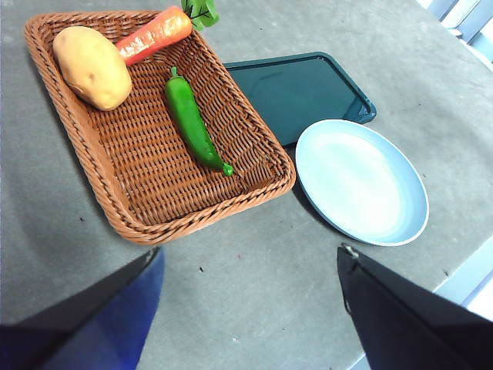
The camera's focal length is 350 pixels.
Looking at the gripper, is the plate at pixel (358, 180) off to its left or its right? Answer: Easy: right.
From the wrist camera view, how far is the pepper at pixel (186, 113) from the fingertips in meters? Answer: The pepper at pixel (186, 113) is 0.294 m away.
side-to-side offset of the carrot from fingertips
(Unit: meters) Answer: Should be 0.096 m to the left.
fingers -> the potato: lateral, vertical, depth in meters? Answer: Roughly 0.158 m to the left, 0.059 m up and 0.254 m forward.
State the distance between the gripper fingertips and the wicker basket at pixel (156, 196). (Unit: meters) Answer: Approximately 0.248 m.
Up-down offset from the TCP line to the carrot, per the wrist camera in meters? Answer: Offset is 0.101 m up.
Compute the distance along the gripper's forward axis from the finger tips to the carrot. (Unit: meters) Answer: That'd be 0.339 m.
